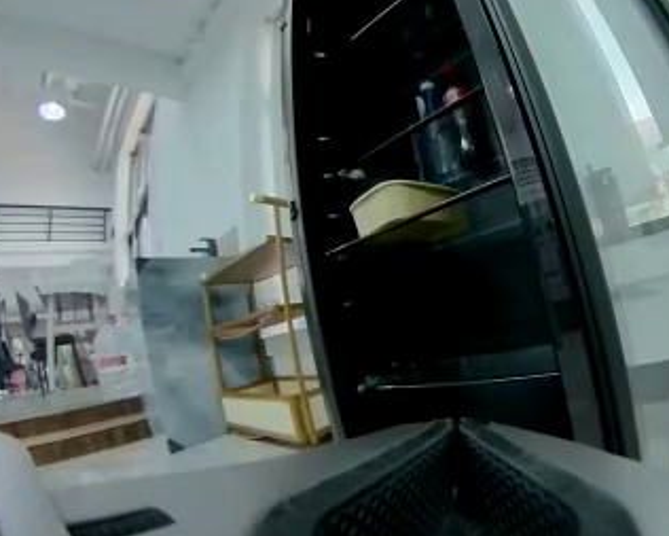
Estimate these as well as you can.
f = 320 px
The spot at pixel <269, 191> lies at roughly 1884 mm from the camera.
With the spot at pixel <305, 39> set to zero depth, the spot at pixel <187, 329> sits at 892 mm.
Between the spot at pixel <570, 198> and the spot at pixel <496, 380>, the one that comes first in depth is the spot at pixel <570, 198>.
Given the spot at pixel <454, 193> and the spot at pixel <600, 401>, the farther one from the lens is the spot at pixel <454, 193>.
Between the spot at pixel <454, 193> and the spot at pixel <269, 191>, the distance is 1604 mm.
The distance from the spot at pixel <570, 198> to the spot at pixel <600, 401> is 137 mm.
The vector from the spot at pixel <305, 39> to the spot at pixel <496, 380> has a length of 668 mm.
